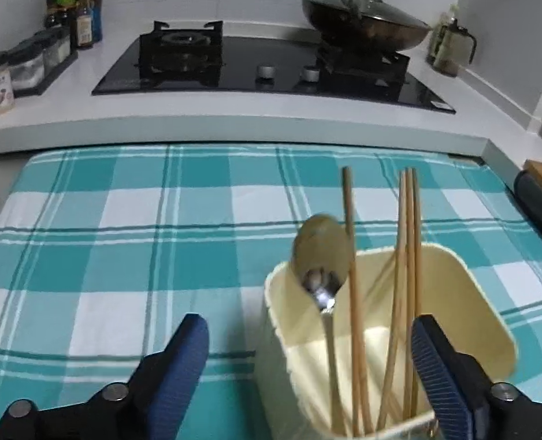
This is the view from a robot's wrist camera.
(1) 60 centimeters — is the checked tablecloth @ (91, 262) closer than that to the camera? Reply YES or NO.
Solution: YES
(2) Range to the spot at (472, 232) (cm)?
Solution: about 47.8 centimeters
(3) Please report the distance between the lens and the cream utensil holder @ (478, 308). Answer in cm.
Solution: about 23.0 centimeters
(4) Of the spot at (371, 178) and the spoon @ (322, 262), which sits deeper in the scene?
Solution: the spot at (371, 178)
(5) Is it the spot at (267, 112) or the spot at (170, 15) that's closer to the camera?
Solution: the spot at (267, 112)
